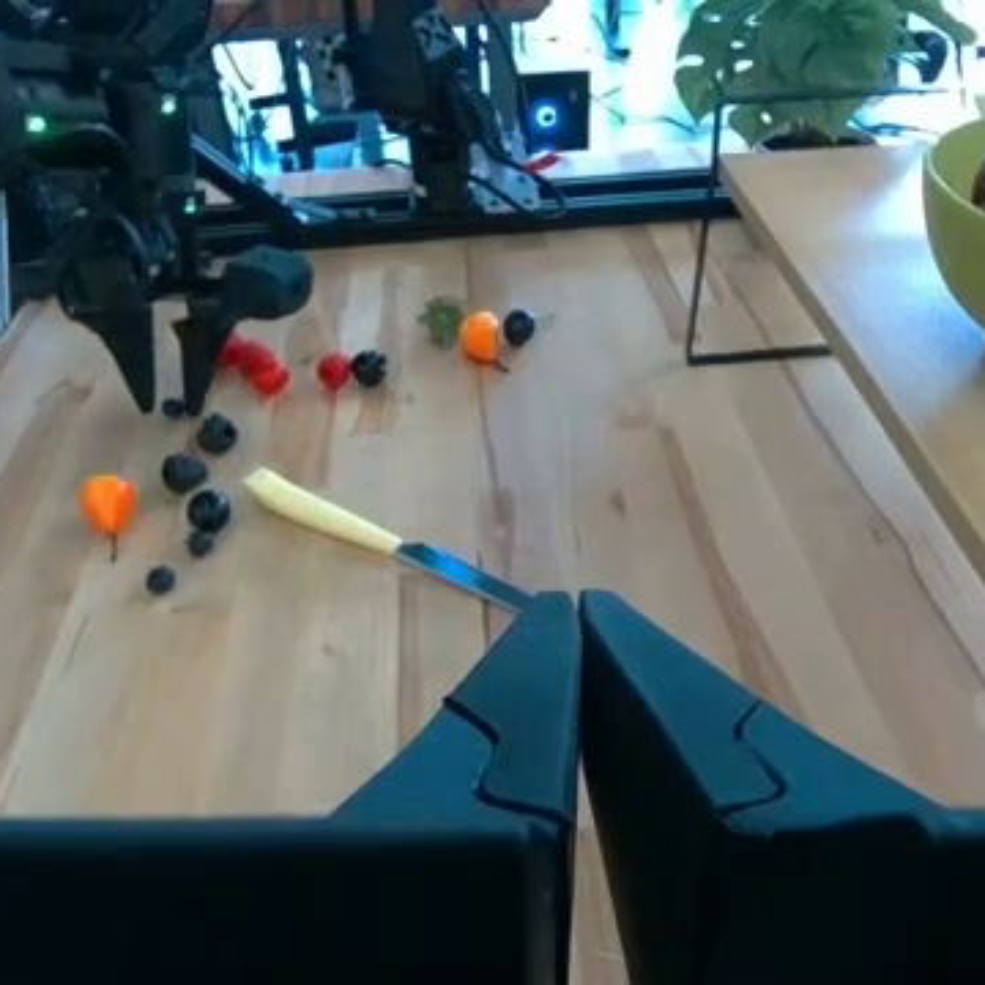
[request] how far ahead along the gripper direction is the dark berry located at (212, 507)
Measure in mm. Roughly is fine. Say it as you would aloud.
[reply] three hundred seventy-one millimetres
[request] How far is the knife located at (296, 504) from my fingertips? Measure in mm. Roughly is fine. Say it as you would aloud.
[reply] four hundred twenty-three millimetres
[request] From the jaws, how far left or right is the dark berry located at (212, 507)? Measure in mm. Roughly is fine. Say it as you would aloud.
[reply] left by one hundred seventy-eight millimetres
